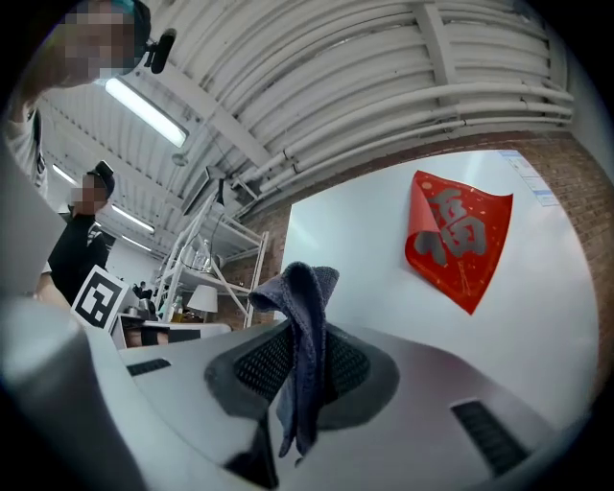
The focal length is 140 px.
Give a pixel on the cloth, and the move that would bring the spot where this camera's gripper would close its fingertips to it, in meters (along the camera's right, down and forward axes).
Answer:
(304, 316), offset (0.006, -0.015, -0.030)

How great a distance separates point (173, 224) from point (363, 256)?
435.7cm

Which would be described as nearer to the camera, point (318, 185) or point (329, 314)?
point (329, 314)

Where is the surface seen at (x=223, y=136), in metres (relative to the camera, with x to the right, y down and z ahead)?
(-0.925, -1.248, 1.263)

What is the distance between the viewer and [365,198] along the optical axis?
22.3 centimetres

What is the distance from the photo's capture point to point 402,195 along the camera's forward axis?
18.7cm

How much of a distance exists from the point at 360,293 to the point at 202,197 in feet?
7.680

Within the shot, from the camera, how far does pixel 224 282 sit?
3.037ft

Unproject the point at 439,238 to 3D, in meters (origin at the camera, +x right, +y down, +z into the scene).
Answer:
(0.152, -0.011, 0.130)

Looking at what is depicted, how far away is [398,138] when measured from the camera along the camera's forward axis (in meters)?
0.858

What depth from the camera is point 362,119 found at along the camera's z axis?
2.678 ft

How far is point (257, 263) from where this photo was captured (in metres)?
1.218

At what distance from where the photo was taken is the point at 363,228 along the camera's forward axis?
0.203 meters

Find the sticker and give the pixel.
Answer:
[460,241]

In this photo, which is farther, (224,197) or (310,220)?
(224,197)

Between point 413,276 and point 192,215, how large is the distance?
296.9 cm

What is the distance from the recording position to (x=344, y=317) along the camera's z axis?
0.165 meters

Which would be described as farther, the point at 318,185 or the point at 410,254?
the point at 318,185

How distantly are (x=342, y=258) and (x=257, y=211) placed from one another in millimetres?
1894
